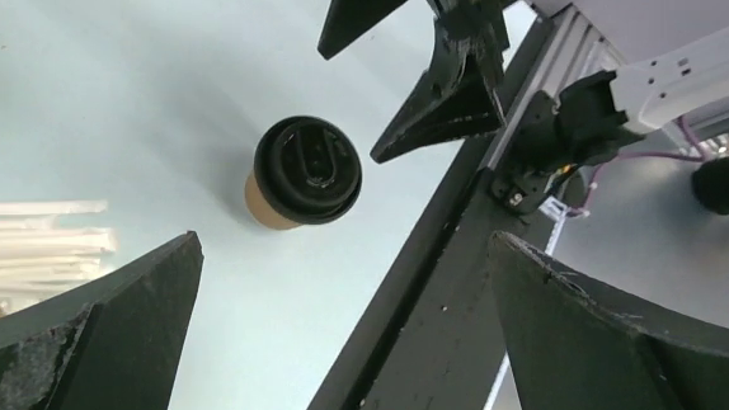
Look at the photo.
The gap from the gripper tips to the black lid seen at 306,160 is around 23.5 cm.
